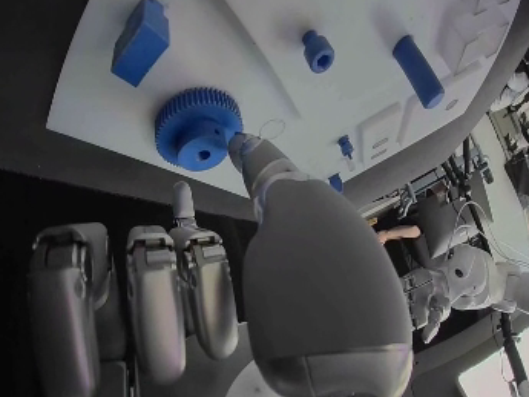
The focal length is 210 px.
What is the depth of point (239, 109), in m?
0.14
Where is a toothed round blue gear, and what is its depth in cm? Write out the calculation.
Position in the image: (198, 127)
Endpoints: (198, 88), (198, 170)
Apparent size = 170 - 88 = 82 px
Physical size ≈ 4.7 cm
Depth = focal length · physical size / apparent size = 210 · 4.7 / 82 = 12.0 cm
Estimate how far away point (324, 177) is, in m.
0.29
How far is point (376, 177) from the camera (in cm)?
40.3
